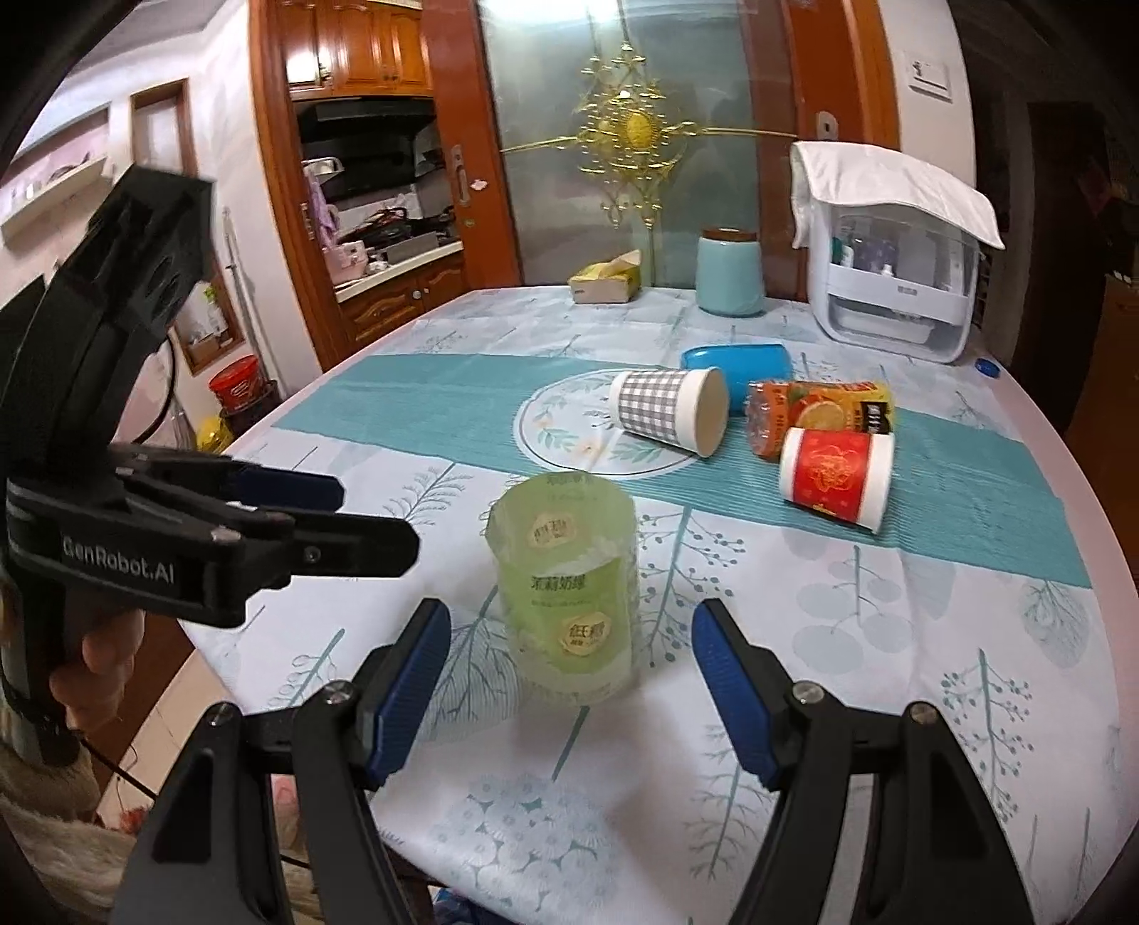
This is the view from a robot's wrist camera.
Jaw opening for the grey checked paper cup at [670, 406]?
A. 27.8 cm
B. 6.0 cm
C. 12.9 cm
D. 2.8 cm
B.

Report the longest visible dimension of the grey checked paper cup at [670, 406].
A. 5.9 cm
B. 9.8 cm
B.

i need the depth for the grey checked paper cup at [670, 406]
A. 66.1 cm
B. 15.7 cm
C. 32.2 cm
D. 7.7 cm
C.

